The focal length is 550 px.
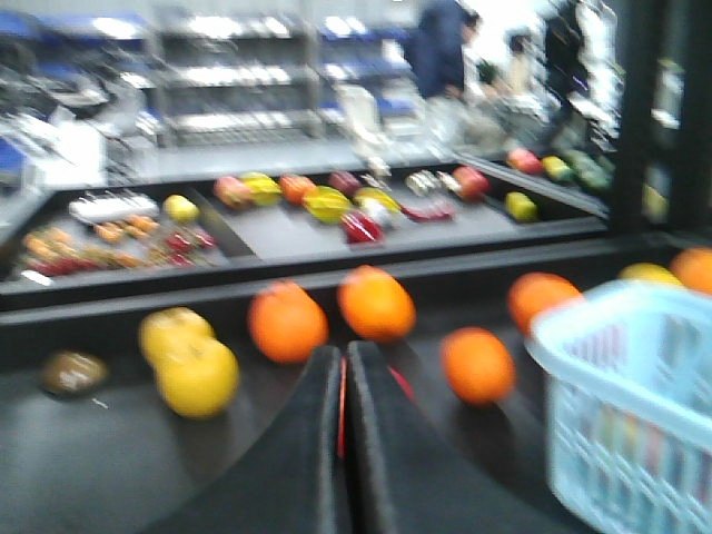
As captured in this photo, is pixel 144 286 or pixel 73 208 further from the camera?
pixel 73 208

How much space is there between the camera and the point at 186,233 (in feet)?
3.940

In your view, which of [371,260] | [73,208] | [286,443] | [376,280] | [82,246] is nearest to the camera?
[286,443]

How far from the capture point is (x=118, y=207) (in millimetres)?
1271

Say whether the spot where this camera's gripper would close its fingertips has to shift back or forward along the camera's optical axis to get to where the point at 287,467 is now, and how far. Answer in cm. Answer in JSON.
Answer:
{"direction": "back", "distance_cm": 4.9}

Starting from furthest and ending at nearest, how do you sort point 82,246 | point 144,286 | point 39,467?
point 82,246 > point 144,286 > point 39,467

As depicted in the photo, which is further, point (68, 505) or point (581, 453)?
point (68, 505)

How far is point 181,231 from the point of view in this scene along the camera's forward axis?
3.853 feet

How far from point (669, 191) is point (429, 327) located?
551 mm

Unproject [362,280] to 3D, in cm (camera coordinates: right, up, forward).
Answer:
(2.3, -5.4, 74.7)

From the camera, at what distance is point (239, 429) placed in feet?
1.916

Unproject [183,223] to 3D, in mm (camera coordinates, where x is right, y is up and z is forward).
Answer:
(-389, 44, 1316)

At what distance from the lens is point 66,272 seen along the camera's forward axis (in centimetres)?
101.1

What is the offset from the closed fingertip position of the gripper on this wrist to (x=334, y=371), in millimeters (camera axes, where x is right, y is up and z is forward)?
(-2, 6, -19)

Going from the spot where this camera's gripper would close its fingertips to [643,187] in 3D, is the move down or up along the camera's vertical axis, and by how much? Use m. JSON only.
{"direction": "up", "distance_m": 0.121}

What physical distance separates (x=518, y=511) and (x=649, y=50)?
0.976m

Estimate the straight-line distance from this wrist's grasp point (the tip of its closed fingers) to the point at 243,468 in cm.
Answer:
5.1

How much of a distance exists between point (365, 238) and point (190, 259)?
0.345 m

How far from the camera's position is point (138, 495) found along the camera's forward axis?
493mm

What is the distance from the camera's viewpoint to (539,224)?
49.64 inches

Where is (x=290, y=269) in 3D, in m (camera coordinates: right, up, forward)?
(-0.087, -0.045, 0.875)

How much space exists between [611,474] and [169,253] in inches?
33.63

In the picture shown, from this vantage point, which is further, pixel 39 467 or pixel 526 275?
pixel 526 275

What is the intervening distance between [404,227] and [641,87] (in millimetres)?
542

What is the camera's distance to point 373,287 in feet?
2.411

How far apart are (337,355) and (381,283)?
635mm

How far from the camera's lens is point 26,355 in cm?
69.6
